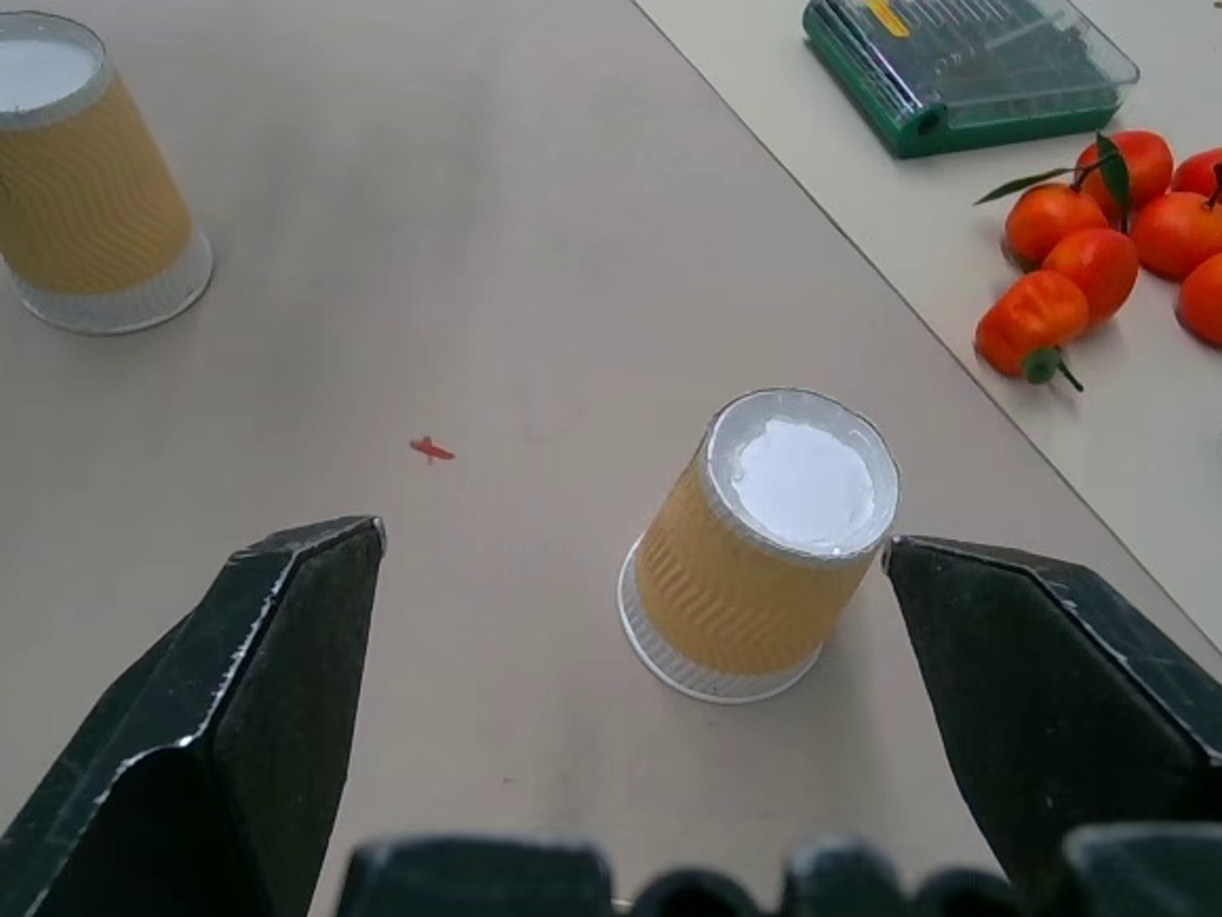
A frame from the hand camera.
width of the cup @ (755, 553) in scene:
5.6 cm.
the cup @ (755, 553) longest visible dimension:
10.0 cm.
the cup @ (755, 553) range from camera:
21.3 cm.
